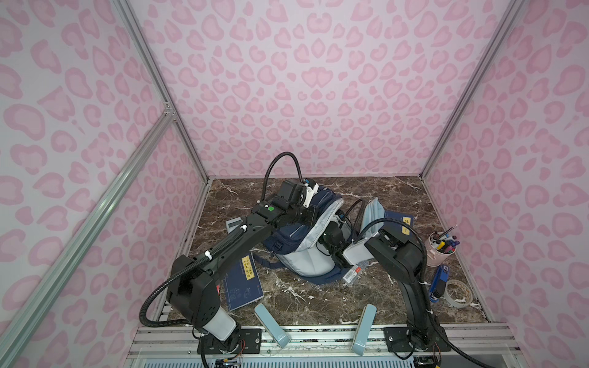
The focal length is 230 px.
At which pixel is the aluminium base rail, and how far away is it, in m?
(323, 339), 0.765 m
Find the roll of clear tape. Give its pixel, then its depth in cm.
(458, 293), 84.4 cm
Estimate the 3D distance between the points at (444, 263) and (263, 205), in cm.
78.8
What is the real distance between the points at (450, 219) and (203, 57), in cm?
123.7
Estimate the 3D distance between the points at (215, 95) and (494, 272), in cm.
126.1
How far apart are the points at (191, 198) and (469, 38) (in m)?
1.314
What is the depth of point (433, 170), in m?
1.193
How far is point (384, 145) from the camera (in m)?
1.127
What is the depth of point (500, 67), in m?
0.789
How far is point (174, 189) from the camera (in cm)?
100.5
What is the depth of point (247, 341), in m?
0.743
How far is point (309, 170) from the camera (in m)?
1.250
